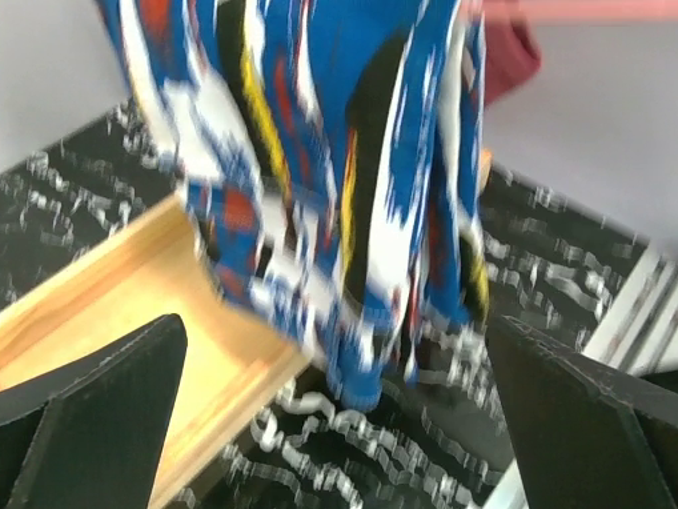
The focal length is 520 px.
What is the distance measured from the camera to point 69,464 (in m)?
0.085

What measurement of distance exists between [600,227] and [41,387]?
629 millimetres

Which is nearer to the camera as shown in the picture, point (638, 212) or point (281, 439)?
point (281, 439)

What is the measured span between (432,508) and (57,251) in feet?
1.615

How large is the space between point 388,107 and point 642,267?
496mm

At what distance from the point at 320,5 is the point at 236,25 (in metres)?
0.048

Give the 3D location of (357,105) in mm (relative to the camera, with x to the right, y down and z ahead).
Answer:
(7, -58, 206)

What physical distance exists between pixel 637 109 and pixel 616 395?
55.9 centimetres

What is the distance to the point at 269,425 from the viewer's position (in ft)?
1.536

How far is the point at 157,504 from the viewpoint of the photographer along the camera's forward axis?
0.419 metres

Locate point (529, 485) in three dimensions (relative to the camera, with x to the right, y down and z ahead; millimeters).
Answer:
(44, 54, 118)

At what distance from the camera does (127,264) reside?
0.562m

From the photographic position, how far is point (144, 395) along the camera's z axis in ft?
0.387

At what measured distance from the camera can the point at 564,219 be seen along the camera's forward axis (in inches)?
24.15

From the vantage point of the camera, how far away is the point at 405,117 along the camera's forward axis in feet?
0.645

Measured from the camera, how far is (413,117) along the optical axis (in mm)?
196

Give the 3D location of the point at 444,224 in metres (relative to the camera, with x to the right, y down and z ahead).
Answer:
(0.054, -0.015, 0.267)

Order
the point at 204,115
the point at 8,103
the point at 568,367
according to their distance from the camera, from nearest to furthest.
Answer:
1. the point at 568,367
2. the point at 204,115
3. the point at 8,103

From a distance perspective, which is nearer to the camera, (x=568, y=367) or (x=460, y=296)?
(x=568, y=367)

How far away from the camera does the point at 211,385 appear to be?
488mm

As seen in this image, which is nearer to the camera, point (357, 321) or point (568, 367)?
point (568, 367)

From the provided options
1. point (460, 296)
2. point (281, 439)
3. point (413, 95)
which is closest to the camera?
point (413, 95)

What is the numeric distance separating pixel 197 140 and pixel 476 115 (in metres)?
0.153
